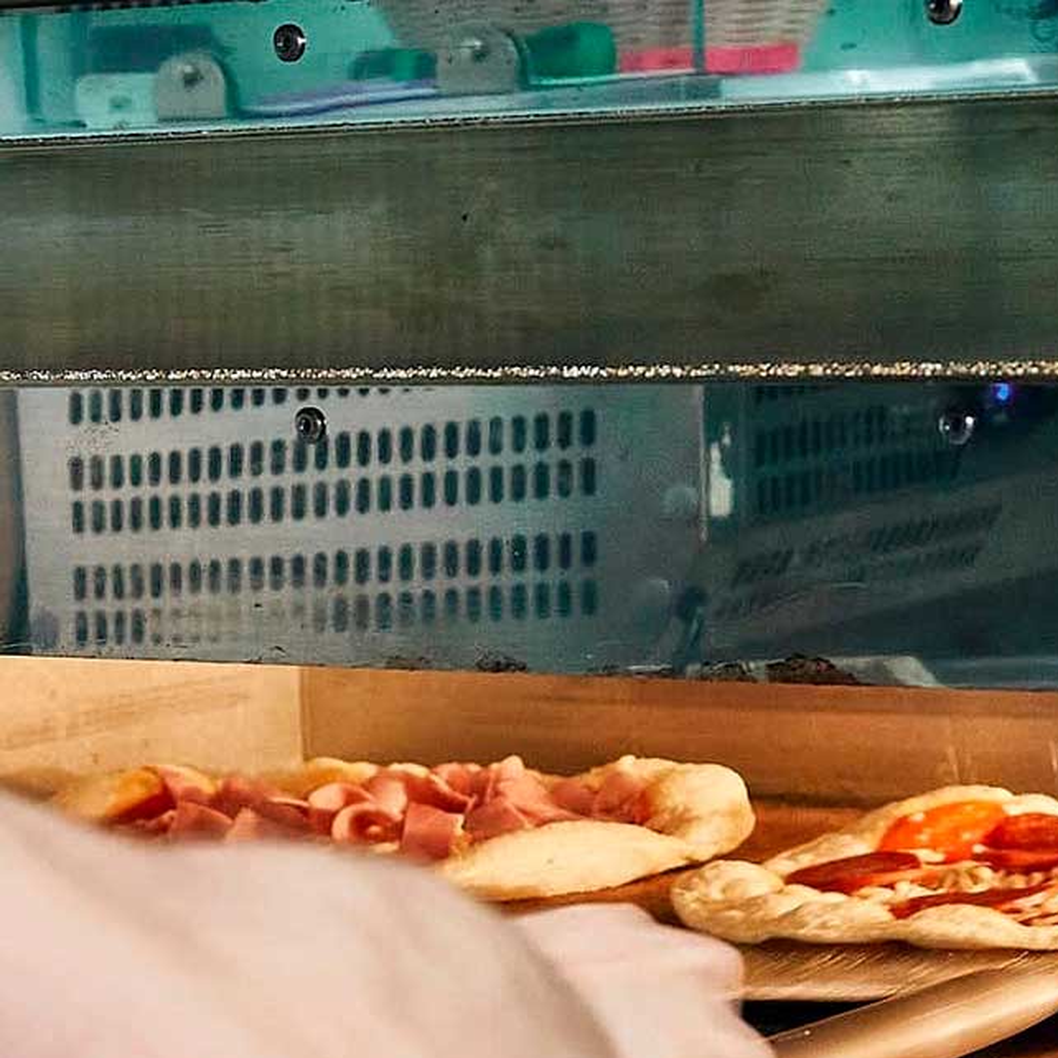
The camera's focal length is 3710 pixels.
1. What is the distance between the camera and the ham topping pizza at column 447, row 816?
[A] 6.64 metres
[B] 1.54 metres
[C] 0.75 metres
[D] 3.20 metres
[B] 1.54 metres
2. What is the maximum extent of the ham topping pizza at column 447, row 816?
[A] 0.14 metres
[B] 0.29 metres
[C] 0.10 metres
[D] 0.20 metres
[B] 0.29 metres
